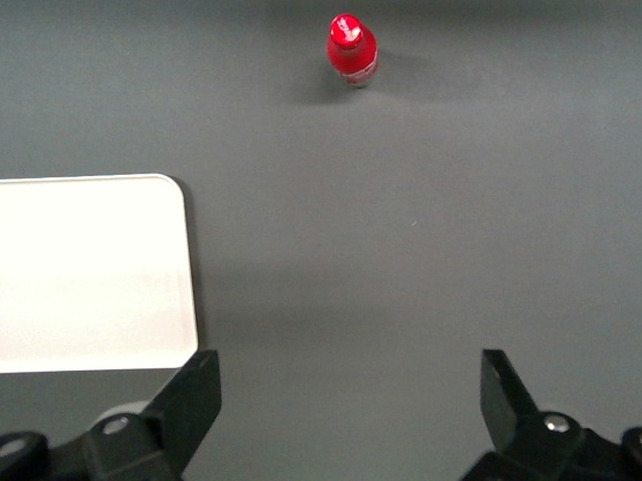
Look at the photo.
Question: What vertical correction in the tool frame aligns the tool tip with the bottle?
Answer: 16.5 centimetres up

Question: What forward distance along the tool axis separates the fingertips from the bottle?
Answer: About 25.8 centimetres

